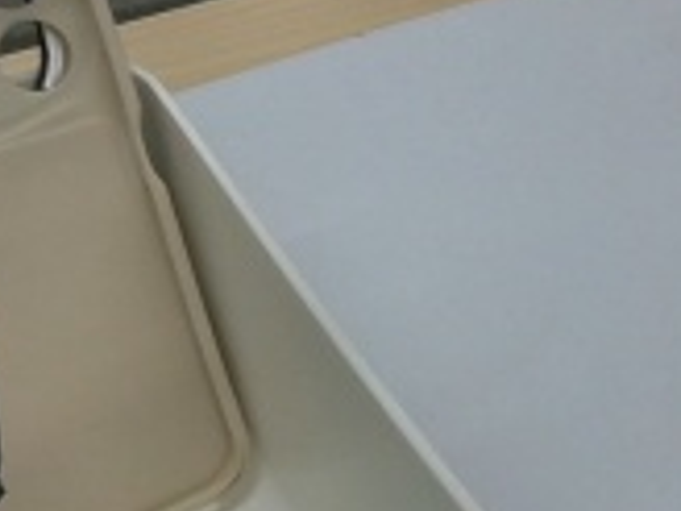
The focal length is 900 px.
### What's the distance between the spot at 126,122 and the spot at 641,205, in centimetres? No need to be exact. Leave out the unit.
22

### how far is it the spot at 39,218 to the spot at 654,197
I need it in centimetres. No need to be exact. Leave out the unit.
25

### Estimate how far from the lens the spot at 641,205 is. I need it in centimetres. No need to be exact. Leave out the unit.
36

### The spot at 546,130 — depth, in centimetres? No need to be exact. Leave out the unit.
39

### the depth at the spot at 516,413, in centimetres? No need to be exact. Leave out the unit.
29

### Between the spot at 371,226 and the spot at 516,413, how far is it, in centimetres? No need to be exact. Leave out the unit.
10

